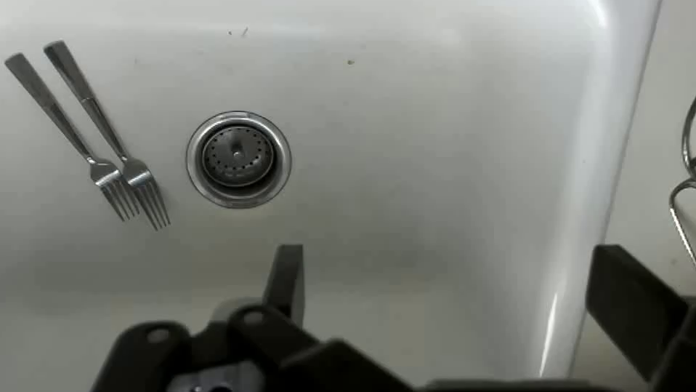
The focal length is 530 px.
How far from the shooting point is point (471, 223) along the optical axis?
2.086ft

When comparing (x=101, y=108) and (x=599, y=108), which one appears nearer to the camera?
(x=599, y=108)

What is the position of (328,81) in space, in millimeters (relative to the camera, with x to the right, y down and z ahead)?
(-22, -124, 577)

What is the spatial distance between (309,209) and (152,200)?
175mm

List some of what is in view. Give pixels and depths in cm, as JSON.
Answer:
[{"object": "drain", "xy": [237, 158], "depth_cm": 59.5}]

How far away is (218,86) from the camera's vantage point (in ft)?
1.832

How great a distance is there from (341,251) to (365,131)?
0.496 ft

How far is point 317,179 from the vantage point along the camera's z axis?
61.6 cm

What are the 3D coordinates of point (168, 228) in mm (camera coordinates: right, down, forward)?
(-203, 36, 601)

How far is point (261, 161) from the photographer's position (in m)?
0.600

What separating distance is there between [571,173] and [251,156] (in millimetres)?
331

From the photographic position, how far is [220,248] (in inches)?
24.52

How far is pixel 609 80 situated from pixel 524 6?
12.8 centimetres

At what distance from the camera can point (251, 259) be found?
0.635 m

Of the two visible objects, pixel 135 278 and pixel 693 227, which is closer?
pixel 693 227

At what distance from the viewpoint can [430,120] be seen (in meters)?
0.609

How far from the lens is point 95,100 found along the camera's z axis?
53.6cm

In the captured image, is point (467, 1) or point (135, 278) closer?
point (467, 1)
